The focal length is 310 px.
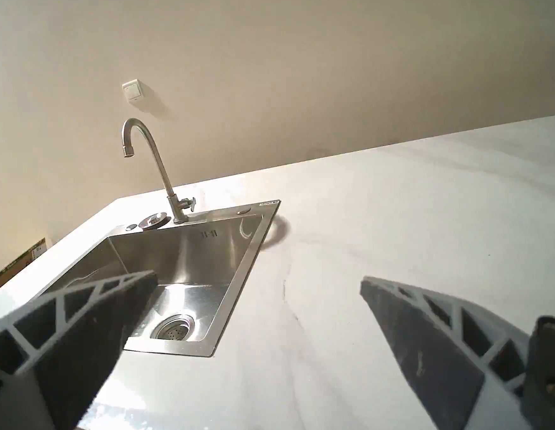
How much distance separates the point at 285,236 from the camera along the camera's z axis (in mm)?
601

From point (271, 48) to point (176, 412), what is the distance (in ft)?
3.610

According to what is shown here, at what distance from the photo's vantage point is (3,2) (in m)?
1.045

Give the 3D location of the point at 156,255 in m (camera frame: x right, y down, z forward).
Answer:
(-0.333, 0.114, 0.832)

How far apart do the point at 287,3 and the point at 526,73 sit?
88.4cm

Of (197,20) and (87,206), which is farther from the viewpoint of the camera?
(87,206)

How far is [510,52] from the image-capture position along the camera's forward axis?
93.3cm

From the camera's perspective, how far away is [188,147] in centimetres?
128.3

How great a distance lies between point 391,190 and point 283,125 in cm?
64.3

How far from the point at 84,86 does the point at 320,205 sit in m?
1.213

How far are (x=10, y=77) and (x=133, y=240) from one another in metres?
1.243

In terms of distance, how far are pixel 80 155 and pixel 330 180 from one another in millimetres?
1263

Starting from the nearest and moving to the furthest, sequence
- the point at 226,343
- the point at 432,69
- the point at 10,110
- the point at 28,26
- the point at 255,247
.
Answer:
the point at 226,343 → the point at 255,247 → the point at 432,69 → the point at 28,26 → the point at 10,110

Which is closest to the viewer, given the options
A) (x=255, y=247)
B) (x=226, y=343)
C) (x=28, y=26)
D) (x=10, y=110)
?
(x=226, y=343)

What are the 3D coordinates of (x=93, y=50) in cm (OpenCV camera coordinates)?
(-76.9, -68.5, 112.9)

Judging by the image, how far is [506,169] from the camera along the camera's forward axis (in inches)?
23.43

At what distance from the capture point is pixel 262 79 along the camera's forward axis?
1.109m

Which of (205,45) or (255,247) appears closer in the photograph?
(255,247)

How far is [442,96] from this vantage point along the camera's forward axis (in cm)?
104.8

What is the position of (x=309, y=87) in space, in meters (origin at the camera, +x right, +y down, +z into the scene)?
(0.124, -0.468, 1.102)

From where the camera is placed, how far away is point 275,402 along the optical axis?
0.313 metres

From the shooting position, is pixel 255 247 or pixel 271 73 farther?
pixel 271 73

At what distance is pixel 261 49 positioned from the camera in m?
1.058
